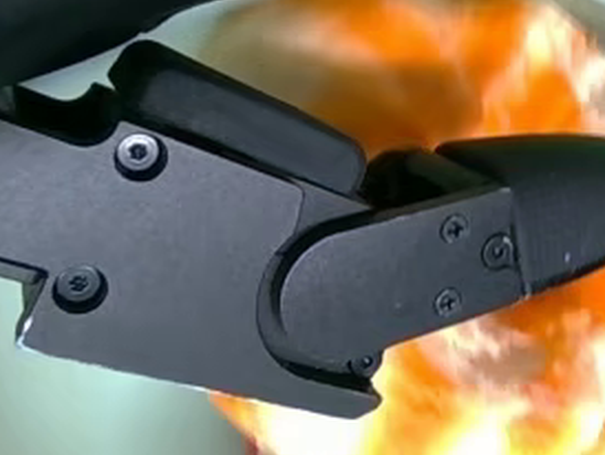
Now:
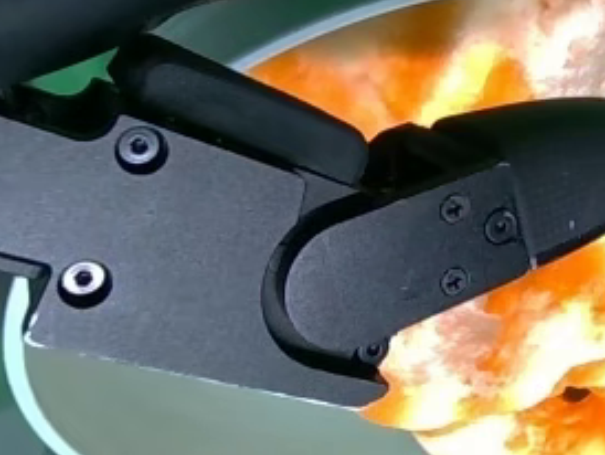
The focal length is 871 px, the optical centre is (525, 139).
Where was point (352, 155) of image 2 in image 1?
on the gripper
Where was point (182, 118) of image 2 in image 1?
on the gripper
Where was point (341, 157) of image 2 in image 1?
on the gripper
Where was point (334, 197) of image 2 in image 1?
on the gripper
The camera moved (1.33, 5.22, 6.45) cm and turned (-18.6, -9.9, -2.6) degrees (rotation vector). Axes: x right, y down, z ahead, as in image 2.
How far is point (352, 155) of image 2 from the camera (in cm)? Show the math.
Match in image 1: it moves with the camera, so can't triangulate
Estimated depth ~ 11.9 cm
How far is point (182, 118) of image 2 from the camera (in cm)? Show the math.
Match in image 1: it moves with the camera, so can't triangulate
Estimated depth ~ 10.4 cm
